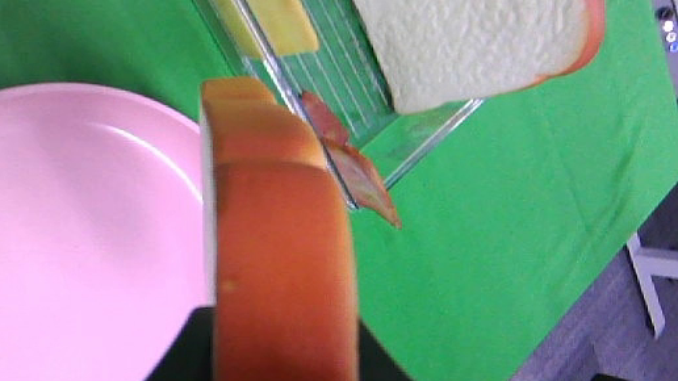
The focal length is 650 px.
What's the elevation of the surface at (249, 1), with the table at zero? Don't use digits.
Six centimetres.
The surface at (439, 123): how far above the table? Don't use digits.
Four centimetres.
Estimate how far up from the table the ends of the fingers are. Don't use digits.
Twenty-one centimetres.
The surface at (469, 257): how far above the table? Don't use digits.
Zero centimetres.
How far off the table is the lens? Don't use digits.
Thirty-one centimetres.
